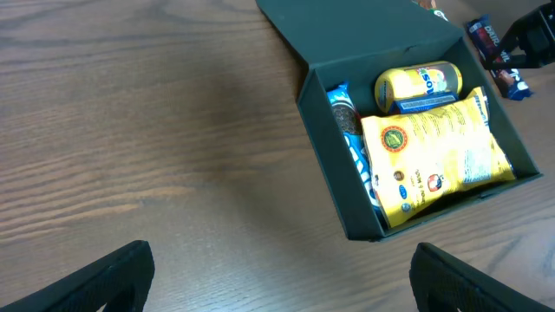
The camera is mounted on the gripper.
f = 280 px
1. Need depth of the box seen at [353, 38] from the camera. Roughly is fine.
33 cm.
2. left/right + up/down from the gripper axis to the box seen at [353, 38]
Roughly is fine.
Right: 9 cm, up: 5 cm.
